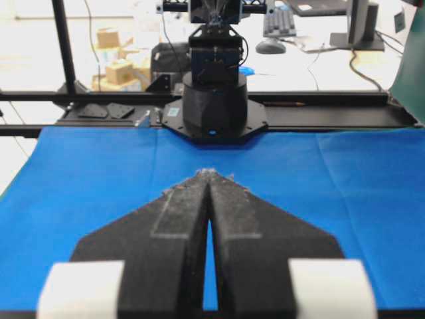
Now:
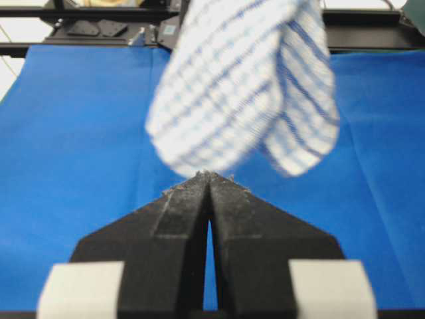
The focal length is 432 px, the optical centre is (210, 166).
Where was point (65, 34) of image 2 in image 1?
[76, 117]
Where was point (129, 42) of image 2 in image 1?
[135, 124]
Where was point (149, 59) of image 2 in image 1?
[154, 139]
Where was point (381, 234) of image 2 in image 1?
[379, 305]
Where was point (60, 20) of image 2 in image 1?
[71, 103]
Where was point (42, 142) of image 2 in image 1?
[51, 218]
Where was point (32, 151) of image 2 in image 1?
[41, 227]
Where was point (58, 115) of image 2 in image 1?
[66, 192]
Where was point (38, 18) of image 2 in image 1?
[50, 101]
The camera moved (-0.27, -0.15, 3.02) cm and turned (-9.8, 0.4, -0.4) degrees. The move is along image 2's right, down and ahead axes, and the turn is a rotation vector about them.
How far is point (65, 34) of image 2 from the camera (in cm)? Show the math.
Match in image 1: (76, 117)
Lens distortion: small
Without the rotation = (76, 117) rotated by (9.8, -0.4, 0.4) degrees = (69, 39)
Parallax in y = 39 - 34 = 5 px, too small to triangulate
Estimated depth ≈ 82.4 cm
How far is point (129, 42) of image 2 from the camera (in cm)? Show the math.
Match in image 1: (135, 124)
Lens distortion: small
Without the rotation = (135, 124) rotated by (9.8, -0.4, 0.4) degrees = (130, 47)
Parallax in y = 47 - 42 = 5 px, too small to triangulate
Estimated depth ≈ 78.6 cm
